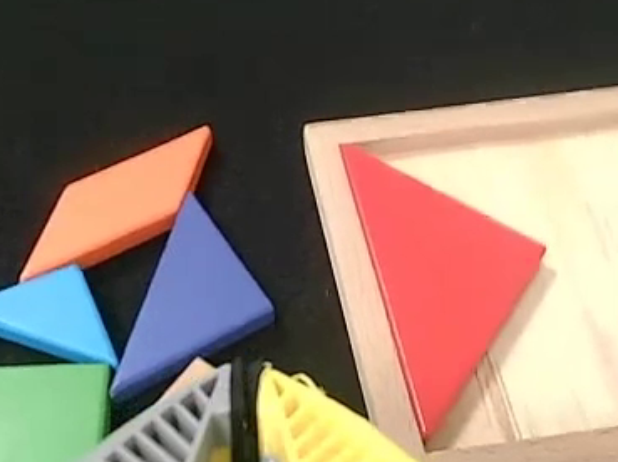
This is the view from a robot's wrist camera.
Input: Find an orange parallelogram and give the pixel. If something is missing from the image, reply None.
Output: <118, 198>
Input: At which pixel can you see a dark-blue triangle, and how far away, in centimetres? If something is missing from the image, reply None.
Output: <193, 298>, 19.5 cm
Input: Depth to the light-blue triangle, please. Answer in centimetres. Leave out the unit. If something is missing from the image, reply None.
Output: 18.9
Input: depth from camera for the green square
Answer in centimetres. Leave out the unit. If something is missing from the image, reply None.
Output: 17.0
